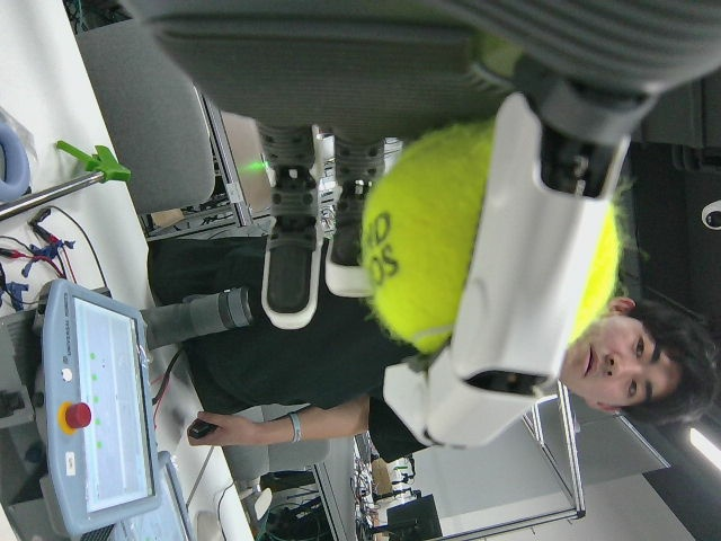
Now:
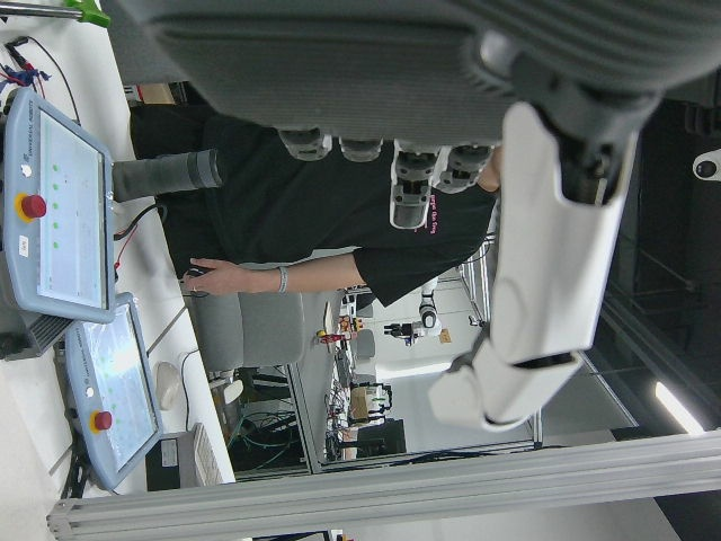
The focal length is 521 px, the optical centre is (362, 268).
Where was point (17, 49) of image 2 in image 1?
[41, 224]
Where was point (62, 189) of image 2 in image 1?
[101, 377]
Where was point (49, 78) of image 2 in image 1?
[73, 245]
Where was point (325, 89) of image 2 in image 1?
on the gripper
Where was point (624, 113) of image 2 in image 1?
on the gripper
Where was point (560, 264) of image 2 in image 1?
moved
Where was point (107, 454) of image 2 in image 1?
out of view
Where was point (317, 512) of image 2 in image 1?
out of view
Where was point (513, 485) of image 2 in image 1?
out of view
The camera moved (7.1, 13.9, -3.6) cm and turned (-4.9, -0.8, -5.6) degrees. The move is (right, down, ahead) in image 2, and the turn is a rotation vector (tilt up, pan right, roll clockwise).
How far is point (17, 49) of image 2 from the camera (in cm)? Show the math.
In image 1: (41, 224)
Lens distortion: small
Corrected for the turn = (41, 224) rotated by (4.9, 0.8, 5.6) degrees = (55, 148)
Parallax in y = 148 - 49 = 99 px
Pixels from centre = 148 - 268 = -120 px
Depth = (focal length * move down - pixels from centre * move ahead) / parallax = (521 * 13.9 - (-120) * (-3.6)) / 99 = (7241.9 - 432) / 99 = 6809.9 / 99 = 68.8 cm
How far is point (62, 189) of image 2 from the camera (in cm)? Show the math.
In image 1: (101, 377)
Lens distortion: small
Corrected for the turn = (101, 377) rotated by (4.9, 0.8, 5.6) degrees = (106, 306)
Parallax in y = 306 - 189 = 117 px
Pixels from centre = 306 - 268 = 38 px
Depth = (focal length * move down - pixels from centre * move ahead) / parallax = (521 * 13.9 - 38 * (-3.6)) / 117 = (7241.9 - (-136.8)) / 117 = 7378.7 / 117 = 63.1 cm
